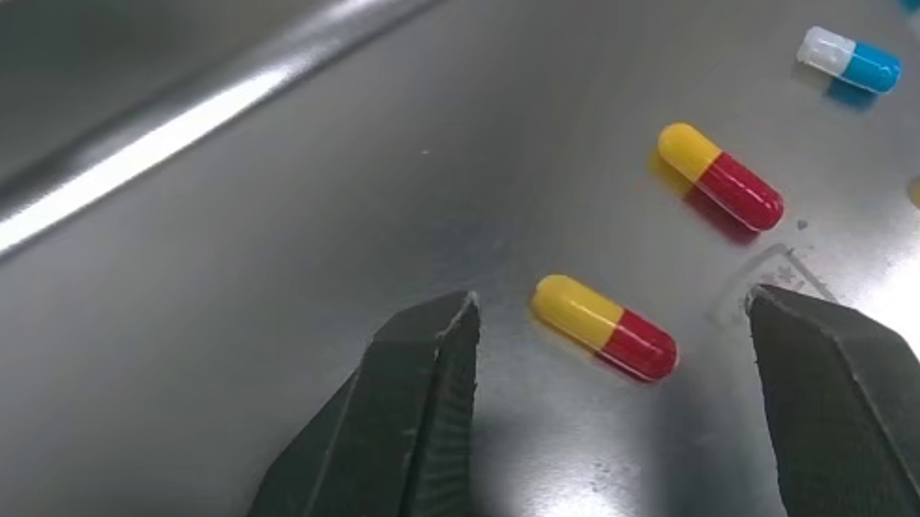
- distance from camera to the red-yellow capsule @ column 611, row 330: 11.0 centimeters
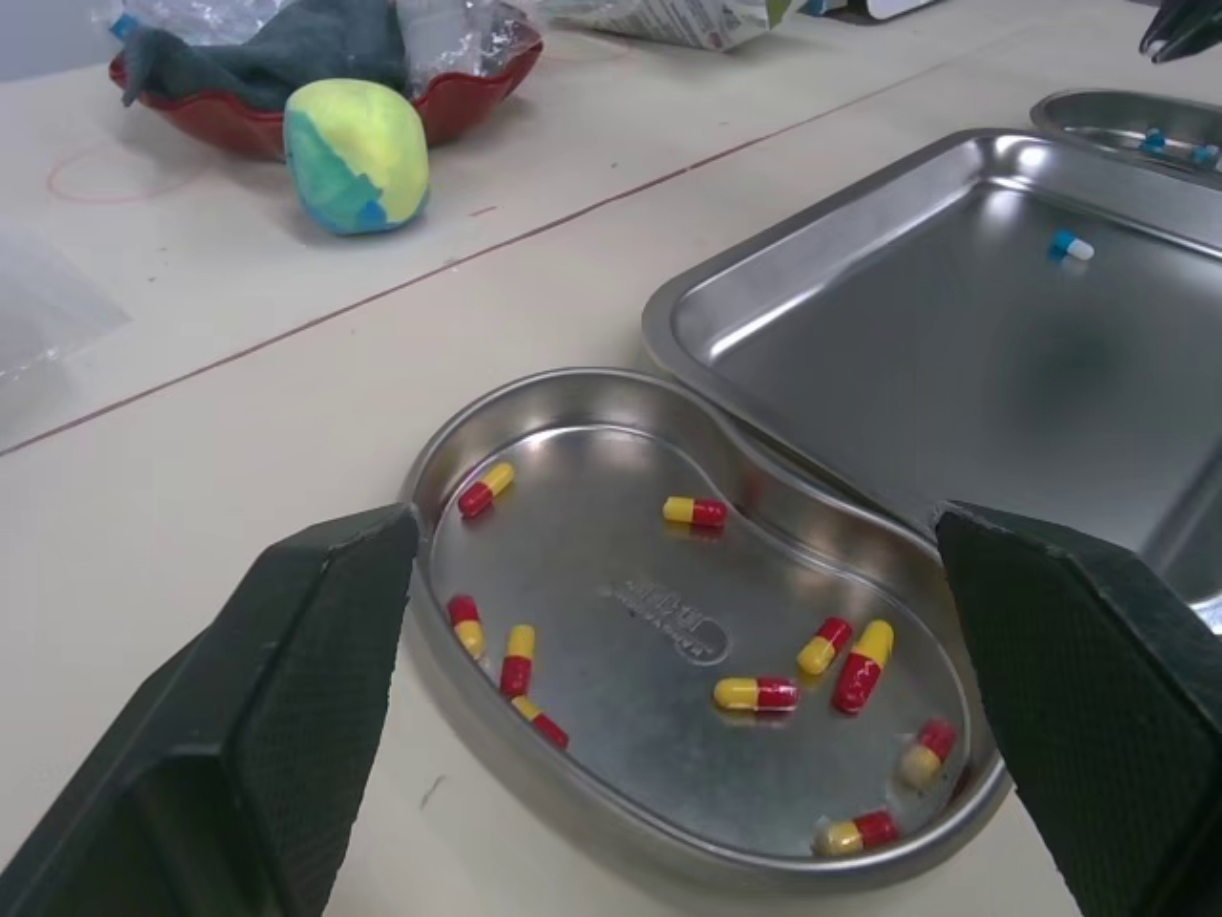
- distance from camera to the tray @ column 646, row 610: 21.5 centimeters
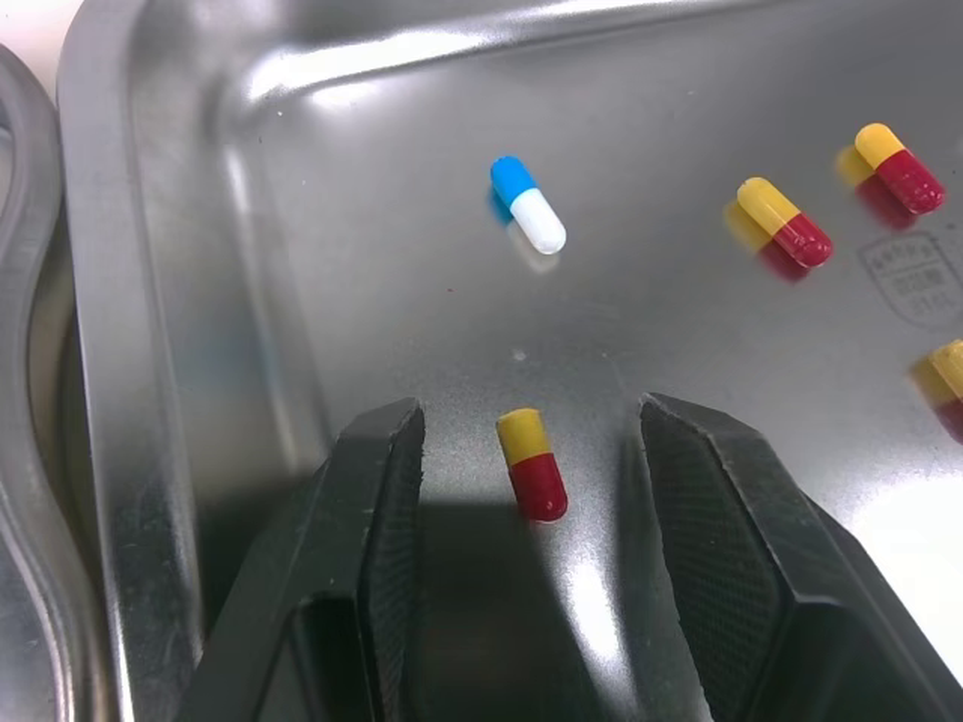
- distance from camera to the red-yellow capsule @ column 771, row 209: 12.3 centimeters
